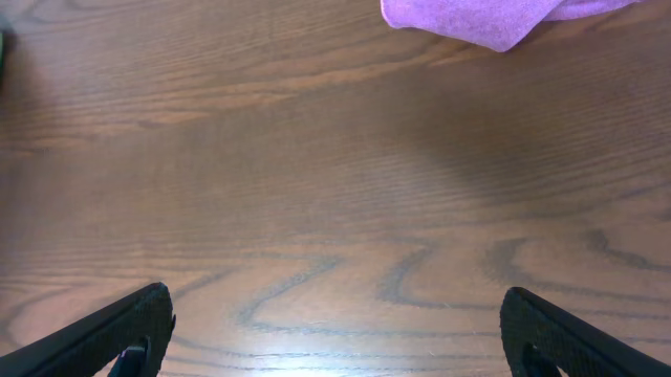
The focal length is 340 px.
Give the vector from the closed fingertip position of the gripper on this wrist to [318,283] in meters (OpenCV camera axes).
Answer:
(-0.013, 0.053, 0.217)

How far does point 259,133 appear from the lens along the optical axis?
0.37 meters

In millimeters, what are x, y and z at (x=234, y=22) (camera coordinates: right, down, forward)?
(-122, -204, 419)

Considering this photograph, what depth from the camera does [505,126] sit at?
0.31 meters

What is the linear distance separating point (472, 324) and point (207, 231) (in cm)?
26.4

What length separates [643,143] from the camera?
0.28 metres

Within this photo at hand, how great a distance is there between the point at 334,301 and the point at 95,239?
0.29 metres

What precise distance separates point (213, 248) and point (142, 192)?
0.12 metres

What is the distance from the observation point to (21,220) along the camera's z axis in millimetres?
421

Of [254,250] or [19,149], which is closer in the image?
[254,250]

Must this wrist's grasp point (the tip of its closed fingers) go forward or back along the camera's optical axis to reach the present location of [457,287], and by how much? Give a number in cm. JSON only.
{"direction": "forward", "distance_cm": 18.8}

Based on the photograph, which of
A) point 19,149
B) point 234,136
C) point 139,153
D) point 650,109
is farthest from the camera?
point 19,149

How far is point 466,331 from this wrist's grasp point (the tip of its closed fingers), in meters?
0.22

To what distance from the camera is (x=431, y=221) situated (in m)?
0.30

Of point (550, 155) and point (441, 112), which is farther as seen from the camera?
point (441, 112)

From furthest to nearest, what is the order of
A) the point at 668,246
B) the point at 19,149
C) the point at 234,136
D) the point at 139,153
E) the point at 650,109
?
1. the point at 19,149
2. the point at 139,153
3. the point at 234,136
4. the point at 650,109
5. the point at 668,246

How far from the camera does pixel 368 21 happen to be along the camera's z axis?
0.37 meters

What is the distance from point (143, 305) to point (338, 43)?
13.79 inches

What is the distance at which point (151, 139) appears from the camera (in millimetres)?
403

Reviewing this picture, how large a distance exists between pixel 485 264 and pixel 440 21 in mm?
214

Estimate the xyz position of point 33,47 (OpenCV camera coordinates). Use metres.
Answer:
(-0.448, -0.209, 0.505)

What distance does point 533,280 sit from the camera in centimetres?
27.0

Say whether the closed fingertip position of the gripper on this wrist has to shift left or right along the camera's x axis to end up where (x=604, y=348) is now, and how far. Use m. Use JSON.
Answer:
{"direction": "right", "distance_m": 0.050}

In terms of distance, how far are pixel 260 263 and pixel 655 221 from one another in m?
0.33

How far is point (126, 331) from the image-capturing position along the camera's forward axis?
0.08 m

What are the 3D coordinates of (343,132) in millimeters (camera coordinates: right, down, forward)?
(11, -55, 344)

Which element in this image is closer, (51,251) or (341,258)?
(341,258)
